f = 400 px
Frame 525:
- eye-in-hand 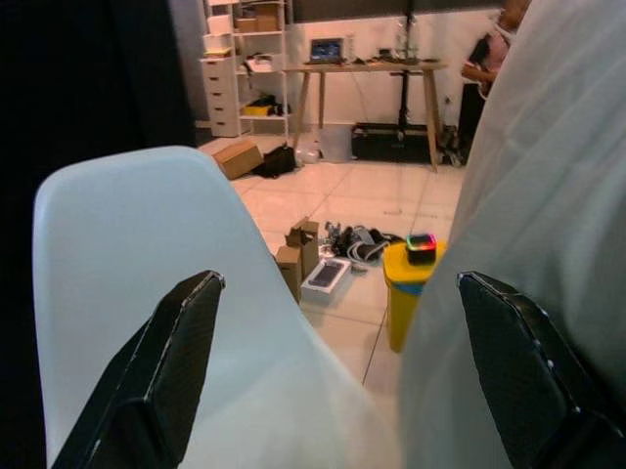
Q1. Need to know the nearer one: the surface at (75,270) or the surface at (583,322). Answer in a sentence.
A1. Comparing the surface at (75,270) with the surface at (583,322), the nearer to the camera is the surface at (583,322).

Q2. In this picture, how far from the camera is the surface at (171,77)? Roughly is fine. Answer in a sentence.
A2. The z-distance from the camera to the surface at (171,77) is 76 centimeters.

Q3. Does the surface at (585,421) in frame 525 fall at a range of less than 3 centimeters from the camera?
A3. Nope.

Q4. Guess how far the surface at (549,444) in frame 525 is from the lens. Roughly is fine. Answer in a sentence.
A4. Looking through the camera, the surface at (549,444) in frame 525 is about 7 centimeters away.

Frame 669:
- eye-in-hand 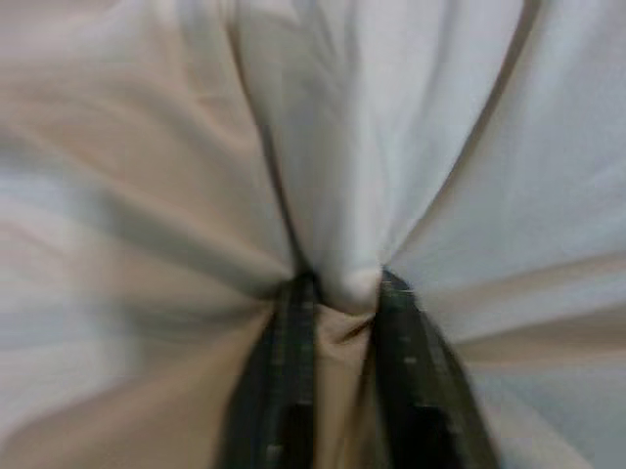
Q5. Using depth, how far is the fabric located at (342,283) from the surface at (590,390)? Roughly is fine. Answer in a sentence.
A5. Going straight from the fabric located at (342,283) to the surface at (590,390) covers 6 centimeters.

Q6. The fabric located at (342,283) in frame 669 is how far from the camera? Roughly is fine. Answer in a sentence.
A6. Measured from the camera, the fabric located at (342,283) in frame 669 is 9 centimeters away.

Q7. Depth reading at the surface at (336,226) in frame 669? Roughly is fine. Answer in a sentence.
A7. The surface at (336,226) in frame 669 has a depth from the camera of 9 centimeters.

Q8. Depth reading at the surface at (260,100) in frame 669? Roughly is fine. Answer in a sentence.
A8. Looking through the camera, the surface at (260,100) in frame 669 is about 10 centimeters away.

